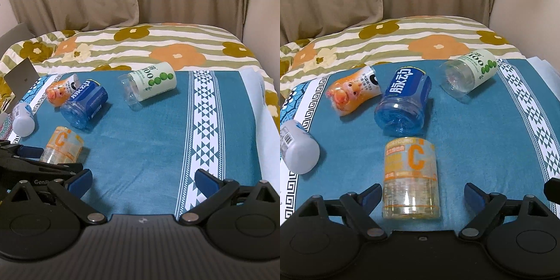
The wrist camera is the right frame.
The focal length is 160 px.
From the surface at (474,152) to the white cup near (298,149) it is 242 mm.
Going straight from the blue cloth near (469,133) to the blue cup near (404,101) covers 108 mm.
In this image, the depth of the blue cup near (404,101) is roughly 186 mm.
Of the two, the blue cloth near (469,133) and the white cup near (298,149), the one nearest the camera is the white cup.
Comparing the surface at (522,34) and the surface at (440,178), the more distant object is the surface at (522,34).
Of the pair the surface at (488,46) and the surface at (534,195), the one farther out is the surface at (488,46).
